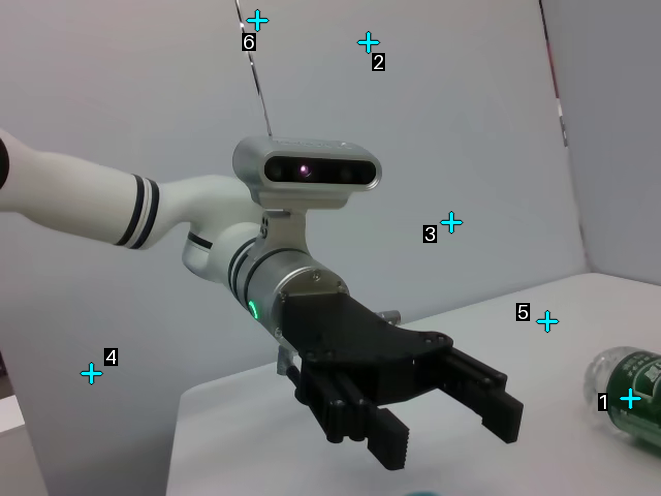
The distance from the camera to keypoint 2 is 0.82 m.
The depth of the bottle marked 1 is 0.42 m.
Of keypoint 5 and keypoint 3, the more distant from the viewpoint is keypoint 3.
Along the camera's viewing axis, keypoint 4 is 0.80 m out.
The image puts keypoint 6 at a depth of 0.80 m.
